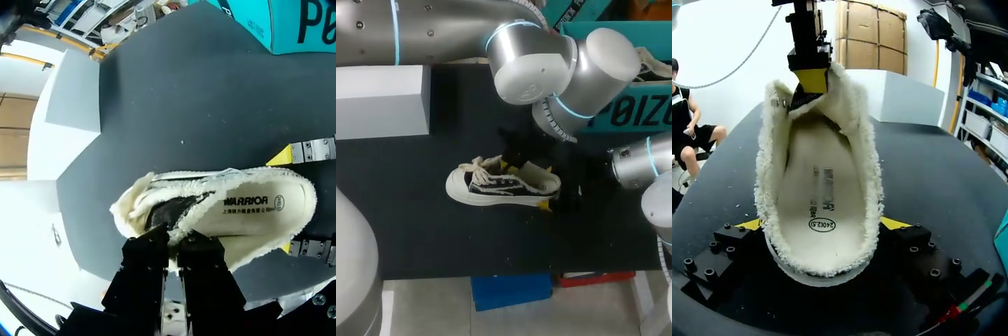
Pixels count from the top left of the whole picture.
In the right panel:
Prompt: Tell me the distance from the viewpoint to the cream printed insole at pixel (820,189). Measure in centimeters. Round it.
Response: ~12 cm

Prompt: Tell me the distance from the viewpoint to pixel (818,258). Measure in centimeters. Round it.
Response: ~7 cm

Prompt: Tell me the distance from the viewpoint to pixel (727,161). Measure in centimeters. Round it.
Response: ~18 cm

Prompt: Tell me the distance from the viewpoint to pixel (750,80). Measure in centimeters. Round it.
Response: ~106 cm

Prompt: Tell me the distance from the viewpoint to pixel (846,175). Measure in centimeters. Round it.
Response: ~13 cm

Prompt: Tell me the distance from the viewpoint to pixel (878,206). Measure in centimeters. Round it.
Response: ~9 cm

